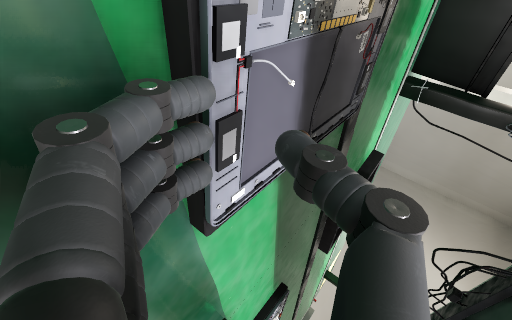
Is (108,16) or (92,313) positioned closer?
(92,313)

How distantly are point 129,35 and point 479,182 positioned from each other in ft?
16.71

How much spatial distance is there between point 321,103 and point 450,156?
15.303 feet

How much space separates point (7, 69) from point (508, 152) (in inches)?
187.69

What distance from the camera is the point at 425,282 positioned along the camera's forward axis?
7.4 cm

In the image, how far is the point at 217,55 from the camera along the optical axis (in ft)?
0.42

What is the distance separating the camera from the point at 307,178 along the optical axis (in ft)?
0.37

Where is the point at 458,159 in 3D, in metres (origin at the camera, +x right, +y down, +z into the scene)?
(2.967, -0.007, 3.950)

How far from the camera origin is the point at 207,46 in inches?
4.78

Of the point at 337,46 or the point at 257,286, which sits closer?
the point at 337,46

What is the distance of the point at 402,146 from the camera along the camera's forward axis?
4410 millimetres

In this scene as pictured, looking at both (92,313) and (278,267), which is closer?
(92,313)

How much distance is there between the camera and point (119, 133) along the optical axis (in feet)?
0.26

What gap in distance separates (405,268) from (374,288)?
12 millimetres

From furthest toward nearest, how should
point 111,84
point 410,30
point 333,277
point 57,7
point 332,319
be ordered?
1. point 333,277
2. point 410,30
3. point 111,84
4. point 57,7
5. point 332,319

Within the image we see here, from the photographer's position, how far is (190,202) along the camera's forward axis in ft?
0.67

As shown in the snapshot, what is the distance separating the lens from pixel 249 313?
57.1 cm

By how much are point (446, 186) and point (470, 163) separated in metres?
0.59

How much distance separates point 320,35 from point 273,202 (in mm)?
224

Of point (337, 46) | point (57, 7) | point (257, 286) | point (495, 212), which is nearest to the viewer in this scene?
point (57, 7)

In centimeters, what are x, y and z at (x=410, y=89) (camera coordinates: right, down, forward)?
(44.5, -20.3, 77.7)

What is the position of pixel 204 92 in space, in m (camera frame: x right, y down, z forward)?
(-0.021, -0.028, 0.111)

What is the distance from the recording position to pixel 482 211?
4.18m
